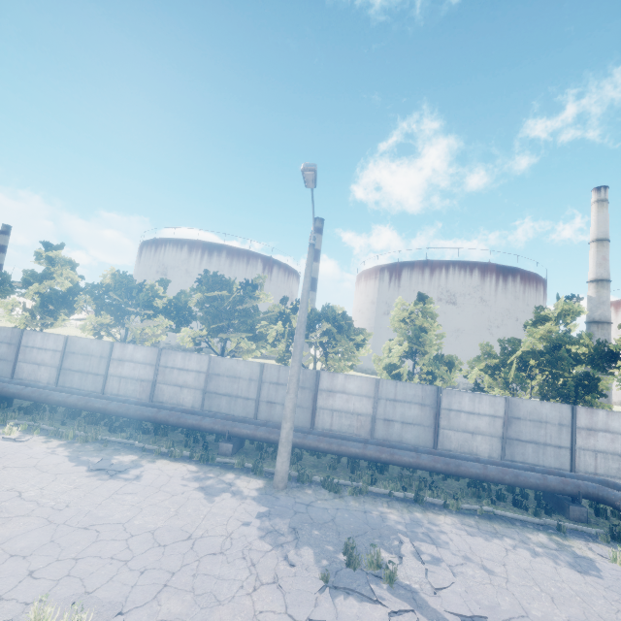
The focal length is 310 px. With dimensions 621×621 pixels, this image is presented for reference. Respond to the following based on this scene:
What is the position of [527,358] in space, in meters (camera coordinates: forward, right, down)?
(17.52, 12.23, 2.71)

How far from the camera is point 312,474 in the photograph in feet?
36.5

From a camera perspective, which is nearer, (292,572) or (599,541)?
(292,572)

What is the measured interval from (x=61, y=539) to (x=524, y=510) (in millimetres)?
13948

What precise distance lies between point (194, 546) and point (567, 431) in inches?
617

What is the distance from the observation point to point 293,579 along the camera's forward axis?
6.34m

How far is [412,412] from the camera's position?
14797 millimetres

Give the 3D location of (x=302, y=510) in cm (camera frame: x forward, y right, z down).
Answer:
(916, -24, 591)

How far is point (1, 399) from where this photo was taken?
15336 mm

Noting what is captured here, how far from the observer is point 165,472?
34.6 feet

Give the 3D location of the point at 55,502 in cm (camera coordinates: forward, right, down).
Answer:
(802, -658, 495)

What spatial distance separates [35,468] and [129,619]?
7223 millimetres

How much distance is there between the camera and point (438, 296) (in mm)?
76062

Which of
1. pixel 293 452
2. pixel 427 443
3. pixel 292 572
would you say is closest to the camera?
pixel 292 572

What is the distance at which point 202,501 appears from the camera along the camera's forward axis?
8977 mm

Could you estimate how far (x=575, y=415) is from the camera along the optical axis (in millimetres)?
13875

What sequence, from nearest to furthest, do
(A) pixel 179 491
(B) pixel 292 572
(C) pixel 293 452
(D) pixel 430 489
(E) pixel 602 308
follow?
1. (B) pixel 292 572
2. (A) pixel 179 491
3. (D) pixel 430 489
4. (C) pixel 293 452
5. (E) pixel 602 308

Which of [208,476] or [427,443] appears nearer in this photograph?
[208,476]

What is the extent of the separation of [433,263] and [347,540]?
78.3m

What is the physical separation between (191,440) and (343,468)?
6.50 metres

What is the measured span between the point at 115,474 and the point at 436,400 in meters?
13.1

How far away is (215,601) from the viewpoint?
564 centimetres

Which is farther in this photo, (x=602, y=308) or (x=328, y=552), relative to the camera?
(x=602, y=308)
